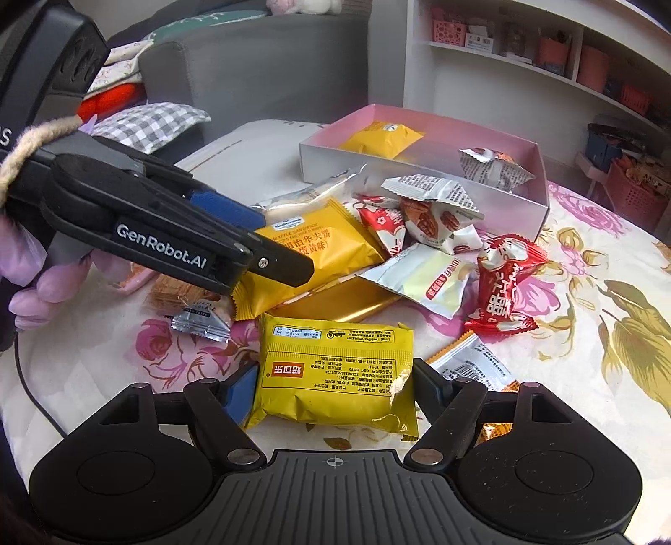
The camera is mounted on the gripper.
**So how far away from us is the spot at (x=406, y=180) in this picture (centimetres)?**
22 cm

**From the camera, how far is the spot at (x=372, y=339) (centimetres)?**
13 cm

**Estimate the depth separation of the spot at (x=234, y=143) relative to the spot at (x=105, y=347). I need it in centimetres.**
23 cm

